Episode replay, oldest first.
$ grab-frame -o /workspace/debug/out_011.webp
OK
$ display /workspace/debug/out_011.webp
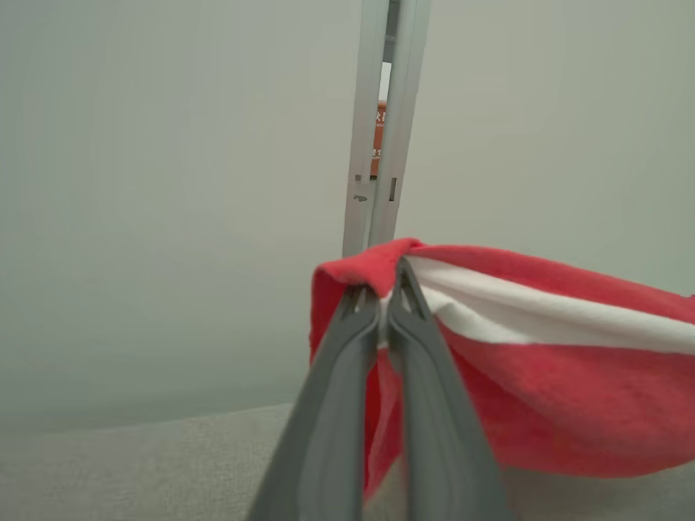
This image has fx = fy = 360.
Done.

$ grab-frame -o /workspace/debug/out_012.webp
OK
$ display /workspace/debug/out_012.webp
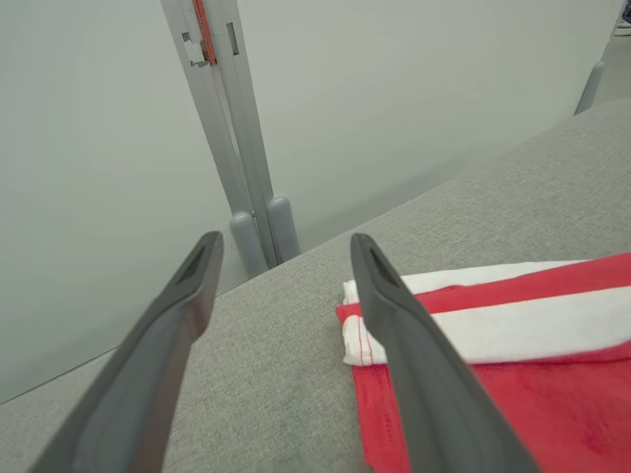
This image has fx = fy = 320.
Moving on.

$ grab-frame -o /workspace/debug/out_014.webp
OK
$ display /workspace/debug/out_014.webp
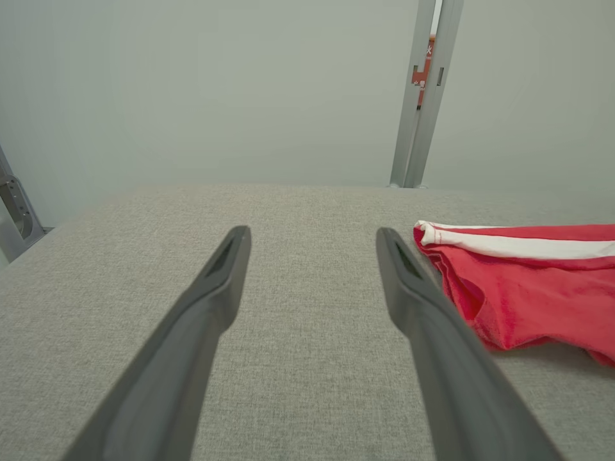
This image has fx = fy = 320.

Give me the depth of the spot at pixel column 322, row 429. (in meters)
0.182 m
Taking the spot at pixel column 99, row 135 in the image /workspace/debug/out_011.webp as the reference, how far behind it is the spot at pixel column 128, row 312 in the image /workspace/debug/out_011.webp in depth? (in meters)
0.107 m
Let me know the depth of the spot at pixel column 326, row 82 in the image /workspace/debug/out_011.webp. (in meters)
0.421 m
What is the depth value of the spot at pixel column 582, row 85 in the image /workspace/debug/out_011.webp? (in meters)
0.489 m
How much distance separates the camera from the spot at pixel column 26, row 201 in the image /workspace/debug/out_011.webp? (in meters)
0.415 m
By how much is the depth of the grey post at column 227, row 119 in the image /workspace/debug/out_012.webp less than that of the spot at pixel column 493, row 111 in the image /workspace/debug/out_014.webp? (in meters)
0.247 m
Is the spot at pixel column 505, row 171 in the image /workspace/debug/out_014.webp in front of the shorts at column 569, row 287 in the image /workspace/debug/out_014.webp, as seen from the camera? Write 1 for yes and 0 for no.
0
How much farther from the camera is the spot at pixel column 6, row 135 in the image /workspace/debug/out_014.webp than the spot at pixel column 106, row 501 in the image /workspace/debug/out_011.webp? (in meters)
0.497 m
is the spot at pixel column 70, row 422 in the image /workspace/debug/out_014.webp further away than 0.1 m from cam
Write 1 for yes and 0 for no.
1
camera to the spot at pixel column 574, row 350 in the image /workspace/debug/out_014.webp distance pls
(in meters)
0.221 m
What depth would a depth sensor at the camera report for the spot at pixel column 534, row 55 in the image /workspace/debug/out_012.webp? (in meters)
0.647 m
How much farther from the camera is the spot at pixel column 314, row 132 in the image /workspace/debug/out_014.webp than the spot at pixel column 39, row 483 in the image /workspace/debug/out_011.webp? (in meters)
0.468 m
